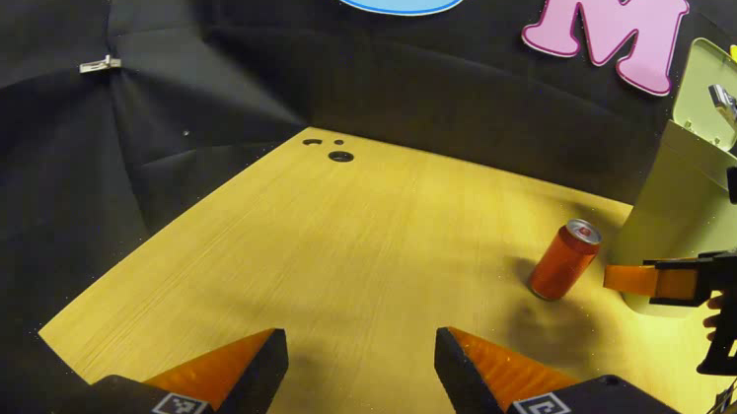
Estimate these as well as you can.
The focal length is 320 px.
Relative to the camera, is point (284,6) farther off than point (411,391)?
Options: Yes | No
Yes
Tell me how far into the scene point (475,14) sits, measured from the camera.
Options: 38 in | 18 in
18 in
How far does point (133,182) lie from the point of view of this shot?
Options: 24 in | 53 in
24 in
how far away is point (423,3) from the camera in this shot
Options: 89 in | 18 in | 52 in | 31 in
18 in
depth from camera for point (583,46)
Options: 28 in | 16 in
16 in
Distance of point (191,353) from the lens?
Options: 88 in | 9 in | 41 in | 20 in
9 in
